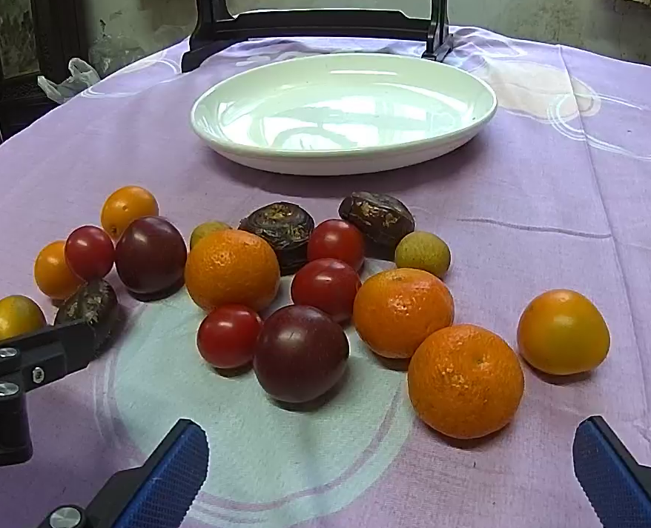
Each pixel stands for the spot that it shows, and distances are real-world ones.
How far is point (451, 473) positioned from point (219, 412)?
3.81 inches

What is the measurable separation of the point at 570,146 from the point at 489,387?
279 millimetres

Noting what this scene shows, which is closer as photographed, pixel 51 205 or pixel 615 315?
pixel 615 315

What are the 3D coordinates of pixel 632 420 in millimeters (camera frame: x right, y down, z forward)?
(128, 65, 152)

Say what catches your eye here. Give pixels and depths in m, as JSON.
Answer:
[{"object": "mandarin", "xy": [466, 381], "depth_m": 0.148}]

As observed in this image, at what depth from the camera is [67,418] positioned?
183 millimetres

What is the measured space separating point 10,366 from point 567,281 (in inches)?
9.96

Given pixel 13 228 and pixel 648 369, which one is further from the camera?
pixel 13 228

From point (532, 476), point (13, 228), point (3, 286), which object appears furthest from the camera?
point (13, 228)

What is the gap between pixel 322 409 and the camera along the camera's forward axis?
7.09 inches

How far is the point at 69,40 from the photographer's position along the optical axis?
4.341 feet

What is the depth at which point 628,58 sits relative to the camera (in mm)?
886

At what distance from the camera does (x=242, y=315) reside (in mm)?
193

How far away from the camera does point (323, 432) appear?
17.2 cm

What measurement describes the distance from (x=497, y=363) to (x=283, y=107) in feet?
1.107

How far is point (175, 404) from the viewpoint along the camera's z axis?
18.6cm

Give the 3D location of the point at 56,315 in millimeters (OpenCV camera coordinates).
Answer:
(-145, 25, 214)

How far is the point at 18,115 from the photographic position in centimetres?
149.8
